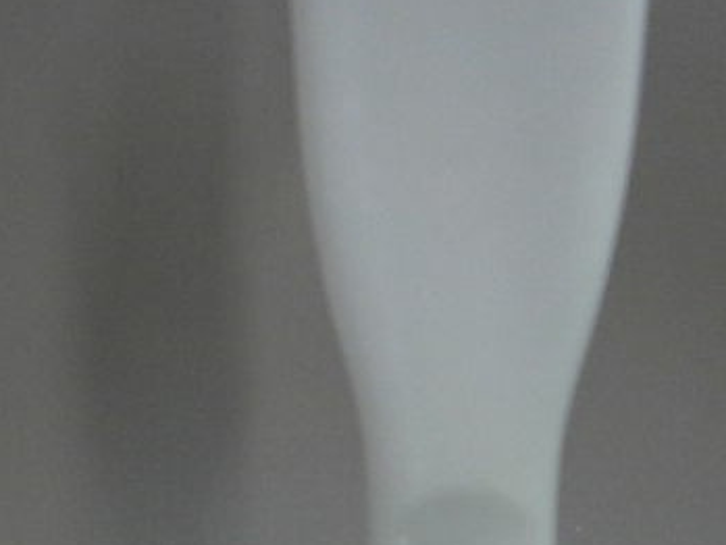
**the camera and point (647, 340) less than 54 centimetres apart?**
yes

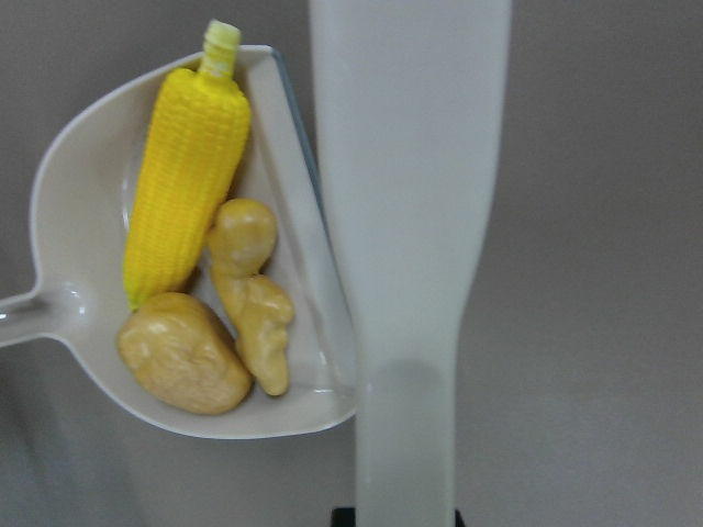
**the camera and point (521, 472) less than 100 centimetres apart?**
yes

